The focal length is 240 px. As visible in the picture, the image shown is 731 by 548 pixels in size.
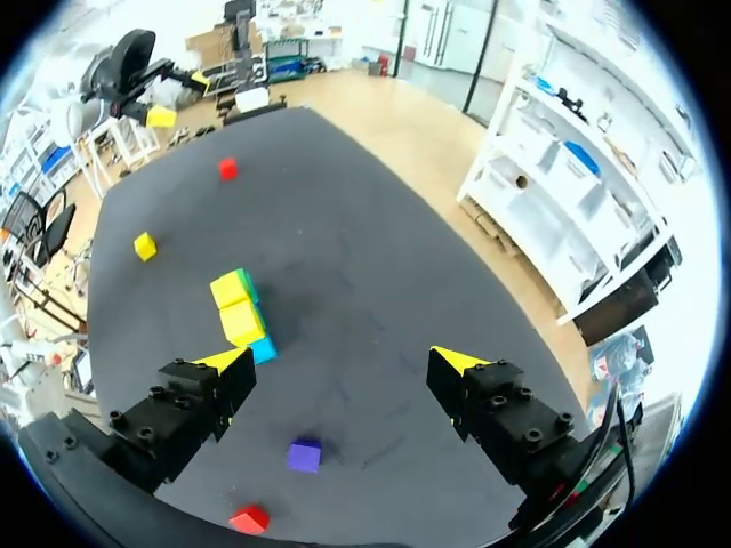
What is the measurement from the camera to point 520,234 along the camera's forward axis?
1.16 m

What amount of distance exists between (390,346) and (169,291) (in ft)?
1.08

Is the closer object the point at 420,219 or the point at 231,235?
the point at 231,235

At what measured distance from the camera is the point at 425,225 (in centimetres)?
38.9

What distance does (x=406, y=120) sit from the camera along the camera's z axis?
2.10 meters

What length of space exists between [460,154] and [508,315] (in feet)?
6.64

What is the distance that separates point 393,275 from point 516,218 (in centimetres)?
135.0

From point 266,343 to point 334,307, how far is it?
0.10m

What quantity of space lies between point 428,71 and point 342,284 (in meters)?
3.82

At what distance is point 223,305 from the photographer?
201 mm

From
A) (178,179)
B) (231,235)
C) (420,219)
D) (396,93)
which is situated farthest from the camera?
(396,93)

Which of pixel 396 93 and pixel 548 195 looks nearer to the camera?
pixel 548 195

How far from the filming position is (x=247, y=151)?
478mm

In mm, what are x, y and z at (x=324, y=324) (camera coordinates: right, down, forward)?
(-31, 72, 291)

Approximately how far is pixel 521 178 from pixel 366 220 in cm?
115.9

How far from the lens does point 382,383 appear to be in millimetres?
257

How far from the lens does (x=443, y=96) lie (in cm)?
260.4

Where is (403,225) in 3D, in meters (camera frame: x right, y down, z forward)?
(0.087, -0.067, 0.385)

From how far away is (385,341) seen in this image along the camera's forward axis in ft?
0.94

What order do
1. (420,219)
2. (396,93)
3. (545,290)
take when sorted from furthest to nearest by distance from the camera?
(396,93) → (545,290) → (420,219)

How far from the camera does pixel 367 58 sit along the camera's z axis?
9.813 ft

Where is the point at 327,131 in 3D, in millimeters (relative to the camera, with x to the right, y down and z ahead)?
(-58, -337, 537)

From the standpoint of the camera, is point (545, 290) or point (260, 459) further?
point (545, 290)
